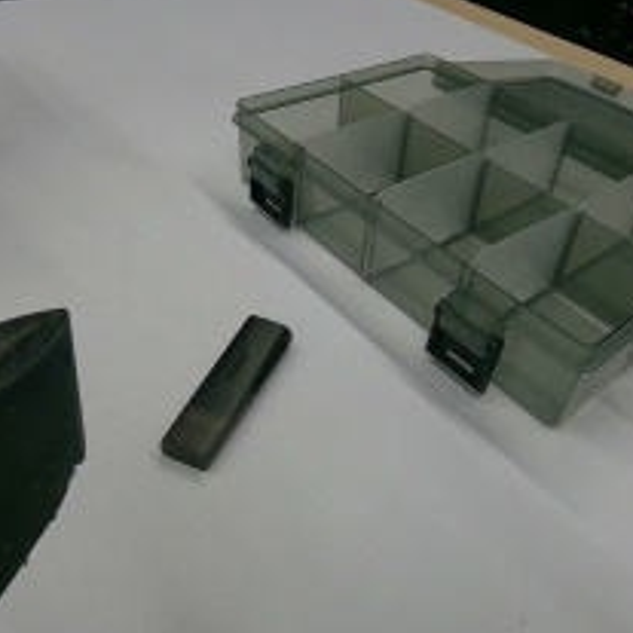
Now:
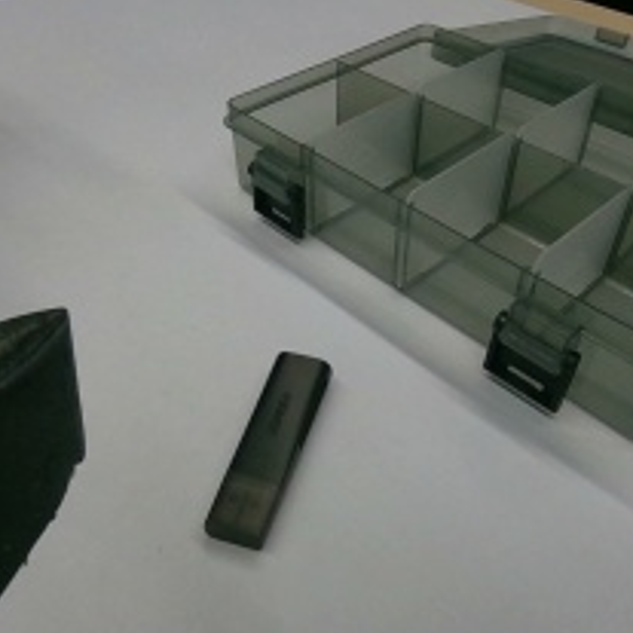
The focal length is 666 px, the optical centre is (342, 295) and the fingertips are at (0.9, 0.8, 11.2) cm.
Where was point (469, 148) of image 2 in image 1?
[443, 163]
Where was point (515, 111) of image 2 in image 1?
[496, 138]
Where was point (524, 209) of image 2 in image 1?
[492, 224]
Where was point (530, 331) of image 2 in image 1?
[465, 319]
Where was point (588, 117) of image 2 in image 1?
[560, 149]
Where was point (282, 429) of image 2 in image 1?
[240, 376]
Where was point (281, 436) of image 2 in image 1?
[237, 381]
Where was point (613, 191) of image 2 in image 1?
[560, 210]
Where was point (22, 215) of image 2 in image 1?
[48, 181]
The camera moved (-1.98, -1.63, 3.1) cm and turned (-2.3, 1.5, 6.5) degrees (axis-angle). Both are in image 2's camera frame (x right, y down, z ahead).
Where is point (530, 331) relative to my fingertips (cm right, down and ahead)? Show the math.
In image 1: (465, 319)
Lens distortion: small
With the camera's turn undone = (465, 319) rotated by (2.3, -1.5, -6.5) degrees = (447, 279)
Parallax in x = 447 - 530 = -83 px
Pixels from centre = 447 - 342 = 105 px
Depth = (focal length * move right - pixels from centre * move ahead) / parallax = (666 * (-1.98) - 105 * 3.1) / (-83) = (-1318.68 - 325.5) / (-83) = -1644.18 / (-83) = 19.8 cm
Right of the camera = (x - centre x) * depth / focal length = (530 - 342) * 19.8 / 666 = 5.6 cm
Down from the camera = (y - centre y) * depth / focal length = (331 - 295) * 19.8 / 666 = 1.1 cm
Offset = (right, down, depth) - fingertips = (5.6, 1.1, 19.8) - (0.9, 0.8, 11.2) = (4.7, 0.3, 8.6) cm
Would closing now pinch that exact spot? no
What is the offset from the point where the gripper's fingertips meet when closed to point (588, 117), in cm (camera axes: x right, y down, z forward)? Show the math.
In image 1: (560, 149)
Lens distortion: small
With the camera's turn undone = (560, 149) rotated by (2.3, -1.5, -6.5) degrees = (524, 99)
Parallax in x = 524 - 588 = -64 px
Pixels from centre = 524 - 342 = 182 px
Depth = (focal length * move right - pixels from centre * move ahead) / parallax = (666 * (-1.98) - 182 * 3.1) / (-64) = (-1318.68 - 564.2) / (-64) = -1882.88 / (-64) = 29.4 cm
Right of the camera = (x - centre x) * depth / focal length = (588 - 342) * 29.4 / 666 = 10.9 cm
Down from the camera = (y - centre y) * depth / focal length = (117 - 295) * 29.4 / 666 = -7.9 cm
Offset = (right, down, depth) - fingertips = (10.9, -7.9, 29.4) - (0.9, 0.8, 11.2) = (10.0, -8.7, 18.2) cm
Would closing now pinch that exact spot? no
